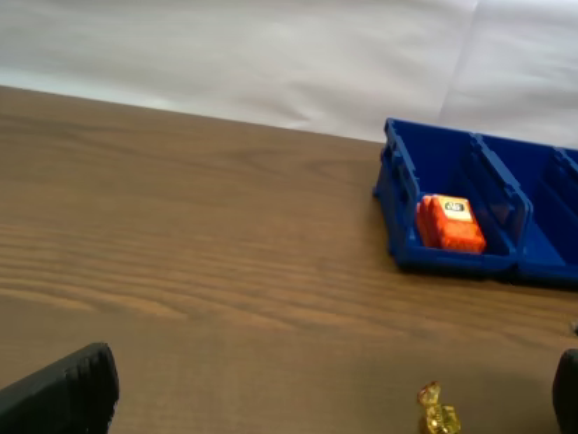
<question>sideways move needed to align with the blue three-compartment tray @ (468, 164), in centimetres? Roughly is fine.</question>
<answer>12 centimetres right.</answer>
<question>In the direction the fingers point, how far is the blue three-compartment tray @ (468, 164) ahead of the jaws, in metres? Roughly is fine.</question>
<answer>About 0.38 metres.</answer>
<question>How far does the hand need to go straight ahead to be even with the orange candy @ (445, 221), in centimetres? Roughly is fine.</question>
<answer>About 28 centimetres.</answer>
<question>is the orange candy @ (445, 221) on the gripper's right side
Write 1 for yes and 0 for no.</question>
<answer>1</answer>
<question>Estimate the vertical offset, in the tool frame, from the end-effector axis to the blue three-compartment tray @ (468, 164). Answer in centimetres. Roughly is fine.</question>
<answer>10 centimetres down.</answer>
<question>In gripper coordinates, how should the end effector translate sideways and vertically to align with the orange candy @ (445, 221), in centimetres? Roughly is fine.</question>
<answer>9 centimetres right / 11 centimetres down.</answer>
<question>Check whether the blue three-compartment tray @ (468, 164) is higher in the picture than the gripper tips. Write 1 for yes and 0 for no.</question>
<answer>1.</answer>
